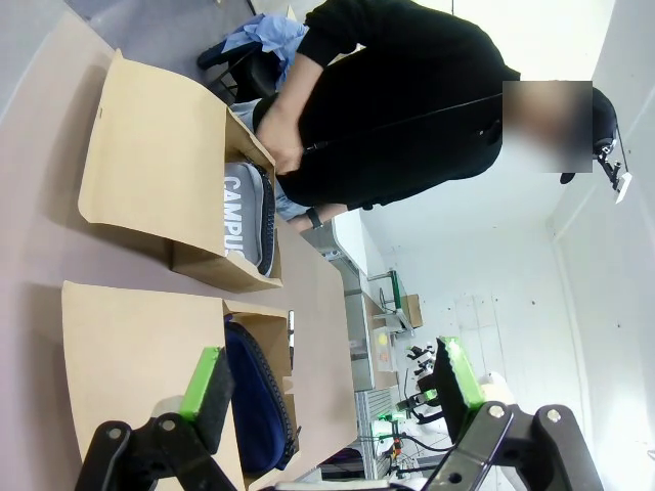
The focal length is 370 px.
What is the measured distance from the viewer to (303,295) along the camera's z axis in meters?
0.92

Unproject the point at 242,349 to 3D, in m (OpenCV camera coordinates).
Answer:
(-0.106, 0.122, 0.441)

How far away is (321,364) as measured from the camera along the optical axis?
0.95 meters

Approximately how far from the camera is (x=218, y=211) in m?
0.45

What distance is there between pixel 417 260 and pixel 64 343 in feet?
12.95

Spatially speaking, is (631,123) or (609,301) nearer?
(631,123)

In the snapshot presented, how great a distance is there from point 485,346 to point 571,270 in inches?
47.07

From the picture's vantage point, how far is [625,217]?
7.443ft

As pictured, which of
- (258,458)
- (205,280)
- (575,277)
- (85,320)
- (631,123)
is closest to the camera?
(85,320)

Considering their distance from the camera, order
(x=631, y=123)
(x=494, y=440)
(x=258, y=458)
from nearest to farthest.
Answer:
(x=494, y=440), (x=258, y=458), (x=631, y=123)

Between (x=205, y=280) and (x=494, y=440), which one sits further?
(x=205, y=280)

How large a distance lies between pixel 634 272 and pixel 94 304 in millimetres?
3208

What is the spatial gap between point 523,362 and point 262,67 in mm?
3326

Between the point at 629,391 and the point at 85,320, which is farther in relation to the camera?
the point at 629,391

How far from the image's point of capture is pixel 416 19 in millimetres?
595

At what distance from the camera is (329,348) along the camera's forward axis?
1020mm

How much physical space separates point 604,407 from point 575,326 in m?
0.90

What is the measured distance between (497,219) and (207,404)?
4.04 metres

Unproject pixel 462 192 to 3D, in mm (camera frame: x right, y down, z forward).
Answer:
(1296, -560, 3389)

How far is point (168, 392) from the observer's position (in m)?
0.32

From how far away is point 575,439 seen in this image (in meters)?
0.07

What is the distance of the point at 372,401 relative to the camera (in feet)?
6.61

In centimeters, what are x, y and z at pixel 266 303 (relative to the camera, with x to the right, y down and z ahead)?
(-11.9, 10.2, 71.2)
